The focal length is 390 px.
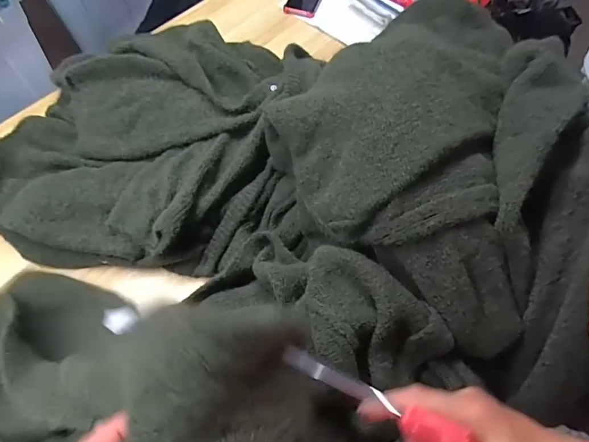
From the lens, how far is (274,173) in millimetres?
670

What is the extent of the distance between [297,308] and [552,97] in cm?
41.5

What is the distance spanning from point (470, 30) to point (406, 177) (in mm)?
365

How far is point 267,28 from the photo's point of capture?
93.4 cm

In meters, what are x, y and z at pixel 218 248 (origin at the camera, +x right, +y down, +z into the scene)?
(-0.123, 0.045, 0.640)

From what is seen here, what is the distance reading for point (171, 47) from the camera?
771 mm

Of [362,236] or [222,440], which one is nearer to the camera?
[222,440]

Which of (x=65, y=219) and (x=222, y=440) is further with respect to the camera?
(x=65, y=219)

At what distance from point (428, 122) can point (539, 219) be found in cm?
18.8

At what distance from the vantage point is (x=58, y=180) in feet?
2.22

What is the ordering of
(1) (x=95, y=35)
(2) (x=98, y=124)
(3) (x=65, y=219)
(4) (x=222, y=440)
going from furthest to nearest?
1. (1) (x=95, y=35)
2. (2) (x=98, y=124)
3. (3) (x=65, y=219)
4. (4) (x=222, y=440)

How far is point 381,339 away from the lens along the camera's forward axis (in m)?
0.47

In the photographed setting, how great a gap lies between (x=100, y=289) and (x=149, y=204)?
15.0cm

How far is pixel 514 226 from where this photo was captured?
45.8 centimetres

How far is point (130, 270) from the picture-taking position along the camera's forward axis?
2.151 ft

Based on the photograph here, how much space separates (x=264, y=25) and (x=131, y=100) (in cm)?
38.6

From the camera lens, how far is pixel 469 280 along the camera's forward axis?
0.47m

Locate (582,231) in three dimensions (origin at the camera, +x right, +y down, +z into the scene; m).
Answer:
(0.363, 0.014, 0.491)

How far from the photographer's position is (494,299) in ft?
1.58

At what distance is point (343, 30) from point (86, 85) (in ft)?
1.88

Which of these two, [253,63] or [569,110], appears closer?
[569,110]

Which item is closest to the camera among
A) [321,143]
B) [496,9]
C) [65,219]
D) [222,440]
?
[222,440]

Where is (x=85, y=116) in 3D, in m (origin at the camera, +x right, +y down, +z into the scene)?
(-0.393, -0.195, 0.748)
